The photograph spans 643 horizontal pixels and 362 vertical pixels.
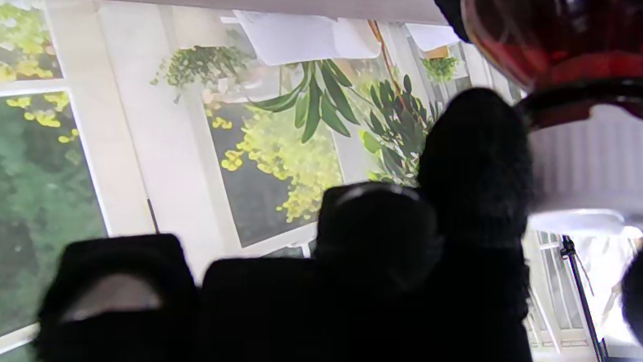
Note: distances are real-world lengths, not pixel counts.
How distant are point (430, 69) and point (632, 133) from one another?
967mm

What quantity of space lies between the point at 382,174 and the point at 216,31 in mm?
349

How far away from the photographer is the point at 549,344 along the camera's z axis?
1.101m

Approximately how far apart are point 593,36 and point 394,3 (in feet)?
2.214

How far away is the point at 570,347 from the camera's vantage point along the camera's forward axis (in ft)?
3.831

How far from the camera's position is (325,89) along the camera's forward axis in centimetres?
67.5

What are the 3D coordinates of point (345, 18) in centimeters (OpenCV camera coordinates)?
(4.0, -26.0, 71.2)

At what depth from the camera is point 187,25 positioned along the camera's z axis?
513mm

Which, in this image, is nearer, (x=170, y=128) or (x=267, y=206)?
(x=170, y=128)

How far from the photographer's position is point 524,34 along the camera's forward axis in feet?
0.308

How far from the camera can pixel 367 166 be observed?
718 millimetres

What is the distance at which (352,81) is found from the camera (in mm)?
728

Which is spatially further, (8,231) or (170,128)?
(170,128)

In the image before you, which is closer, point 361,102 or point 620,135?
point 620,135

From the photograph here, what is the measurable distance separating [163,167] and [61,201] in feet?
0.339

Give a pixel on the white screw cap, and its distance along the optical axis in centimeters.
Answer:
[607, 171], 8.8 centimeters

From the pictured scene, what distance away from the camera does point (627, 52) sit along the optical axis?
86 millimetres

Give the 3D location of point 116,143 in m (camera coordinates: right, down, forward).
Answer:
(-0.204, -0.037, 0.448)
